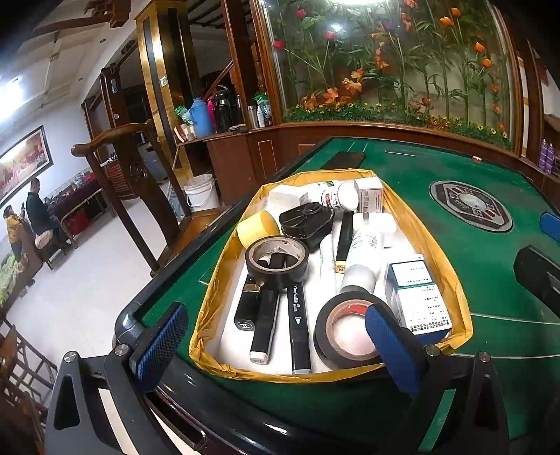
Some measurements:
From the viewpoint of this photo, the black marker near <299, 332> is 0.150 m away.
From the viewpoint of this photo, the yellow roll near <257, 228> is 0.221 m away.
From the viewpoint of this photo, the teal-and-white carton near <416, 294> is 0.126 m away.
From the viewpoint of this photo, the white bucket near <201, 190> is 1.823 m away.
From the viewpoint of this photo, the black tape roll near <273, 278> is 0.176 m away.
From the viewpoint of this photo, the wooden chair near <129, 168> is 0.596 m away.
